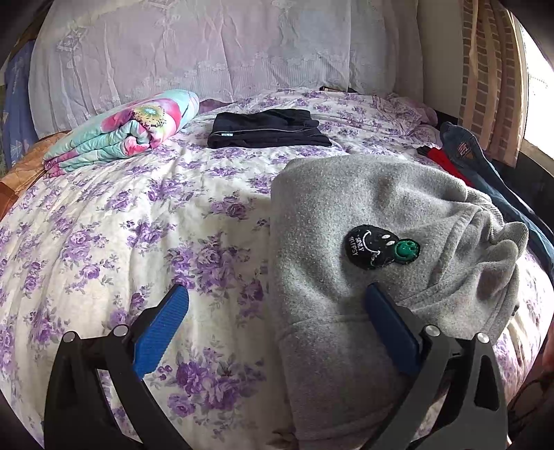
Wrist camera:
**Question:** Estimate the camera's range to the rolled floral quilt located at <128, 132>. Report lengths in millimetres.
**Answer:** 352 millimetres

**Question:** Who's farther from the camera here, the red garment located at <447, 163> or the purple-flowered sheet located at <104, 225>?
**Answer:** The red garment

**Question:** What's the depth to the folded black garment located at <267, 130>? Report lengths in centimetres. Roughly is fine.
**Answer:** 43 centimetres

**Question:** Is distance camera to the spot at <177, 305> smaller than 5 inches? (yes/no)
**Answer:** Yes

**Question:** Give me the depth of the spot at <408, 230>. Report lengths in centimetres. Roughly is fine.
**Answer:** 12 centimetres

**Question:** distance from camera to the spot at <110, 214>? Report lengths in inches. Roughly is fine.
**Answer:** 8 inches

